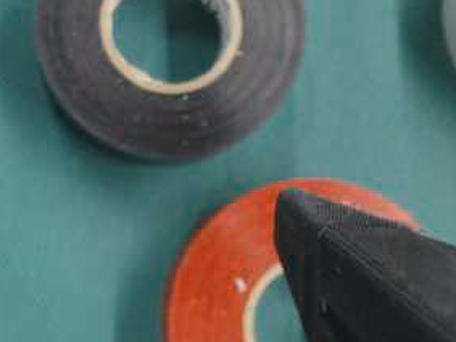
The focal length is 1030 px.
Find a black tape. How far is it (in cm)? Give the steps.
Location: (142, 121)
Opposite edges: (36, 26), (302, 26)
Size in the image = 302 - 36 = 266 px
Real size ~ 6.8 cm
Depth = focal length * real size / size in the image = 1030 * 6.8 / 266 = 26.3 cm
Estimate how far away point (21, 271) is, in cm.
27.1
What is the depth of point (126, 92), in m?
0.260
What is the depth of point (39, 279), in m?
0.272
